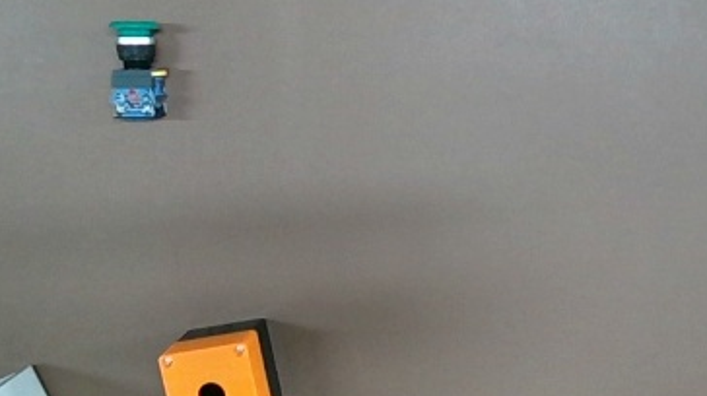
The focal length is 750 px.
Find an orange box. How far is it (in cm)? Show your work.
Pixel: (220, 375)
Edges: (166, 394), (277, 372)
Span in pixels = √((277 − 166)² + (394 − 372)²) = 113 px
Real span ≈ 8.7 cm
Depth = focal length × real span ÷ span in pixels = 750 × 8.7 ÷ 113 = 57.7 cm
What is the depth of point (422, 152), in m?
0.628
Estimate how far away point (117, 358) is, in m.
0.651
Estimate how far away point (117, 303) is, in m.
0.645
